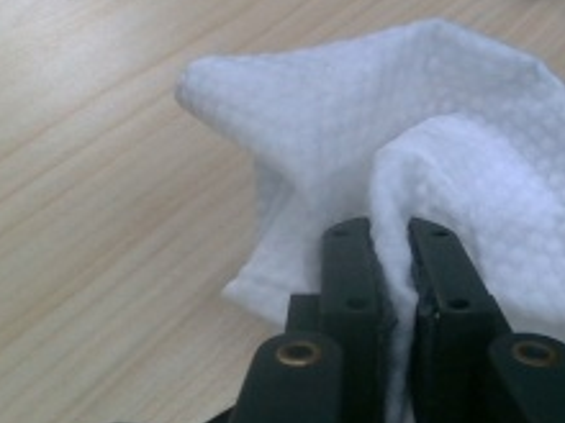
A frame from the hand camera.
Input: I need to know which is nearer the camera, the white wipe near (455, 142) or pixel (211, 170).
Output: the white wipe near (455, 142)
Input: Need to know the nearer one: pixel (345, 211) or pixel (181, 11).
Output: pixel (345, 211)
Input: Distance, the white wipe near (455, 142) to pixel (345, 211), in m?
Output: 0.026m
